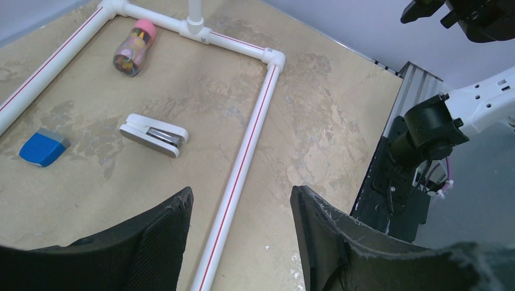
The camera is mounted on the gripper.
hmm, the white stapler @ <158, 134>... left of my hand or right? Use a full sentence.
Relative to the end effector, the white stapler @ <158, 134> falls on the left.
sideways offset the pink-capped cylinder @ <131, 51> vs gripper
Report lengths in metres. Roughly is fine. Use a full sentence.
Measured left/right from the fingertips, the pink-capped cylinder @ <131, 51> sits 0.23 m left.
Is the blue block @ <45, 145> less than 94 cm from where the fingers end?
yes
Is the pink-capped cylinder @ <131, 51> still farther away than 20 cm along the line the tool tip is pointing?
yes
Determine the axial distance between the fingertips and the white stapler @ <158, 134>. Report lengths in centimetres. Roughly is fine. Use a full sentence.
Along the tool axis, the white stapler @ <158, 134> sits beyond the tool tip by 22 cm.
